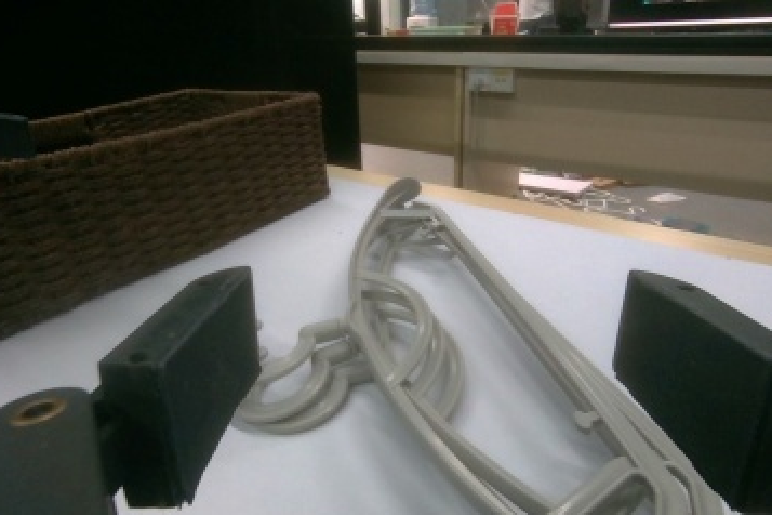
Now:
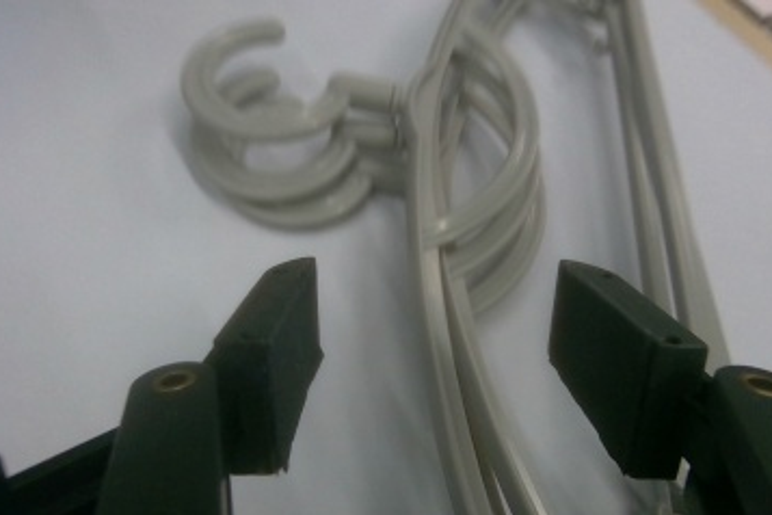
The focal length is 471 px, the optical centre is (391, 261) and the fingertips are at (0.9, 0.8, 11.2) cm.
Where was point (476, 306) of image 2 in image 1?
[442, 412]
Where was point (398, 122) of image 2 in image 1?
[348, 337]
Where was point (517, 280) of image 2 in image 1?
[461, 392]
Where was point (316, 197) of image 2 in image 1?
[313, 405]
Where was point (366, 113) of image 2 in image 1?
[327, 342]
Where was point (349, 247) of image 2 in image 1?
[349, 424]
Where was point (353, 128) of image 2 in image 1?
[323, 352]
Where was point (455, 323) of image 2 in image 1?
[430, 419]
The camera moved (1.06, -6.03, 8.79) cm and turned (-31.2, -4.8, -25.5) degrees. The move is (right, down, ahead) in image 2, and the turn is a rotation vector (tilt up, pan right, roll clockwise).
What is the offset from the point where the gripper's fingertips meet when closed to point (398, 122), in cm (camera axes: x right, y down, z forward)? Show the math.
In image 1: (348, 337)
Lens distortion: small
With the camera's turn undone = (348, 337) rotated by (31.2, 4.8, 25.5) degrees = (415, 60)
Parallax in y = 60 - 122 = -62 px
Pixels from centre = 60 - 261 = -201 px
Depth = (focal length * move down - pixels from centre * move ahead) / parallax = (471 * (-6.03) - (-201) * 8.79) / (-62) = (-2840.13 - (-1766.79)) / (-62) = -1073.34 / (-62) = 17.3 cm
Right of the camera = (x - centre x) * depth / focal length = (398 - 391) * 17.3 / 471 = 0.3 cm
Down from the camera = (y - centre y) * depth / focal length = (122 - 261) * 17.3 / 471 = -5.1 cm
Offset = (right, down, depth) - fingertips = (0.3, -5.1, 17.3) - (0.9, 0.8, 11.2) = (-0.6, -5.9, 6.1) cm
Between the fingers? no
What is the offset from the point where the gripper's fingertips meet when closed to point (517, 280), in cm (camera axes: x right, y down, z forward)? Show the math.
In image 1: (461, 392)
Lens distortion: small
With the camera's turn undone = (461, 392) rotated by (31.2, 4.8, 25.5) degrees = (494, 164)
Parallax in y = 164 - 280 = -116 px
Pixels from centre = 164 - 261 = -97 px
Depth = (focal length * move down - pixels from centre * move ahead) / parallax = (471 * (-6.03) - (-97) * 8.79) / (-116) = (-2840.13 - (-852.63)) / (-116) = -1987.5 / (-116) = 17.1 cm
Right of the camera = (x - centre x) * depth / focal length = (517 - 391) * 17.1 / 471 = 4.6 cm
Down from the camera = (y - centre y) * depth / focal length = (280 - 261) * 17.1 / 471 = 0.7 cm
Offset = (right, down, depth) - fingertips = (4.6, 0.7, 17.1) - (0.9, 0.8, 11.2) = (3.7, -0.1, 5.9) cm
Between the fingers? no
